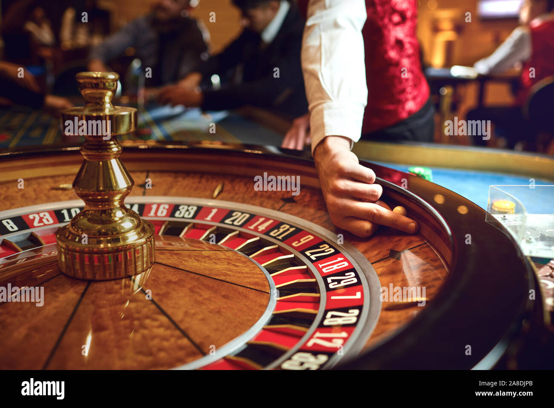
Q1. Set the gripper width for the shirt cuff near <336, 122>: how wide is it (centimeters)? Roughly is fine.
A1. 10 cm

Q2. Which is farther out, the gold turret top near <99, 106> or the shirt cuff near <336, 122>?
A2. the shirt cuff

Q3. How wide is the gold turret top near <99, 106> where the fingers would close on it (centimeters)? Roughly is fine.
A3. 11 cm

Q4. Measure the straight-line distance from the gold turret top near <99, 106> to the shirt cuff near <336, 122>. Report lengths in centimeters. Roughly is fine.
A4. 45 cm

